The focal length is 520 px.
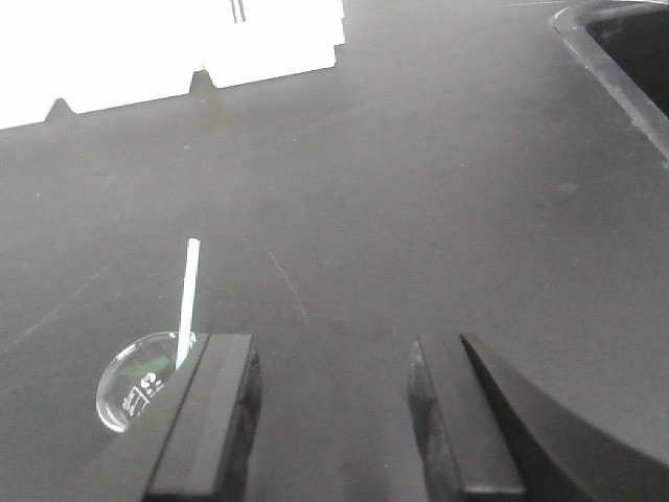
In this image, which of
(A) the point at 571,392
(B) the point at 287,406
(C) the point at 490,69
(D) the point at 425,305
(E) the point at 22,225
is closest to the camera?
(A) the point at 571,392

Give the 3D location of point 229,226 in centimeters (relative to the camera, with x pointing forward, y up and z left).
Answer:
(39.3, 0.6, 8.0)

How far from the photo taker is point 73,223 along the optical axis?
0.429 m

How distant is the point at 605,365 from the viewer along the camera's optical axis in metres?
0.267

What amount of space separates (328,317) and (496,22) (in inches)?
15.74

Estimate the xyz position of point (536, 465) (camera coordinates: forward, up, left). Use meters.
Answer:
(0.073, -0.033, -0.028)

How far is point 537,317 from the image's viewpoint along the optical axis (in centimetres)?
29.3

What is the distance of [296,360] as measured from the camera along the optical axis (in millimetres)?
300

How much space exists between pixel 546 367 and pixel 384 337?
8.7 cm

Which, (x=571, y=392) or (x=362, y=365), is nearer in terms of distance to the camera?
(x=571, y=392)

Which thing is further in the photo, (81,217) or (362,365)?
(81,217)

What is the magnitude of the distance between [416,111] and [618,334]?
0.255m

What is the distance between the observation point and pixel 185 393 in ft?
0.312

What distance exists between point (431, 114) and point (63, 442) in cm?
36.0

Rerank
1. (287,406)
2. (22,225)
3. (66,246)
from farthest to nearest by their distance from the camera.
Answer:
(22,225) → (66,246) → (287,406)

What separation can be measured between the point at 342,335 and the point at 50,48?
0.440 meters

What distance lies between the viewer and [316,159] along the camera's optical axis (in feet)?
1.423

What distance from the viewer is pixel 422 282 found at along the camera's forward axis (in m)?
0.324

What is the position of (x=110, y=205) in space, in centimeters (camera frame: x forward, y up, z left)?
(43.8, 2.5, 18.9)

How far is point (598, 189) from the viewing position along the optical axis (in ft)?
1.160

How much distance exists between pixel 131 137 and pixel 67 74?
0.306 ft

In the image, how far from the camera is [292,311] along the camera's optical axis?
0.326m
